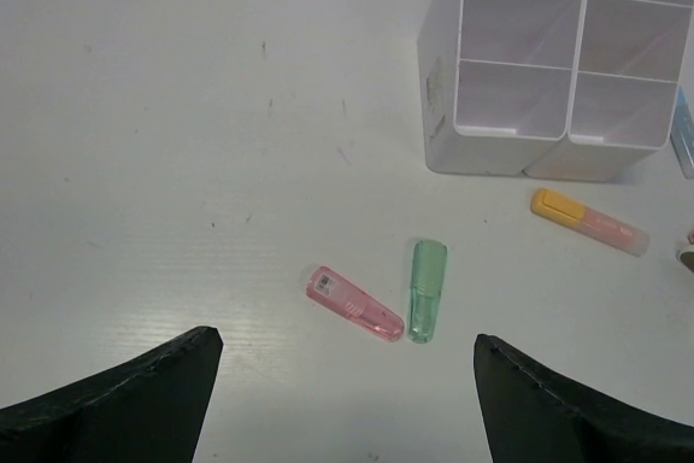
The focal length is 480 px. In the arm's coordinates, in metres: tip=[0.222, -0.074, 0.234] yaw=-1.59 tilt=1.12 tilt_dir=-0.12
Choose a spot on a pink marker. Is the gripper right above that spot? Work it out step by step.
Pink marker: pixel (329, 288)
Going straight down, the gripper lands at: (295, 376)
Error right in the image: about 0.023 m
Error up in the image: about 0.067 m
Image right, in the arm's axes = (cos(yaw), sin(yaw)) = (cos(-1.59), sin(-1.59)) = (-0.019, -1.000)
Image up, in the arm's axes = (-sin(yaw), cos(yaw)) = (1.000, -0.019)
Move = error right * image right + error up * image up = 0.023 * (-0.019, -1.000) + 0.067 * (1.000, -0.019) = (0.067, -0.024) m
Target = tip + move = (0.222, -0.074) + (0.067, -0.024) = (0.289, -0.098) m
Length of the move = sqrt(0.067^2 + (-0.024)^2) = 0.071 m
Lined up (within 0.02 m)? 0.071 >= 0.02, so no
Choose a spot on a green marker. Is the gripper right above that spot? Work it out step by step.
Green marker: pixel (430, 255)
Going straight down, the gripper lands at: (295, 376)
Error right in the image: about 0.106 m
Error up in the image: about 0.100 m
Image right, in the arm's axes = (cos(yaw), sin(yaw)) = (cos(-1.59), sin(-1.59)) = (-0.019, -1.000)
Image up, in the arm's axes = (-sin(yaw), cos(yaw)) = (1.000, -0.019)
Move = error right * image right + error up * image up = 0.106 * (-0.019, -1.000) + 0.100 * (1.000, -0.019) = (0.098, -0.108) m
Target = tip + move = (0.222, -0.074) + (0.098, -0.108) = (0.320, -0.182) m
Length of the move = sqrt(0.098^2 + (-0.108)^2) = 0.146 m
Lined up (within 0.02 m)? 0.146 >= 0.02, so no
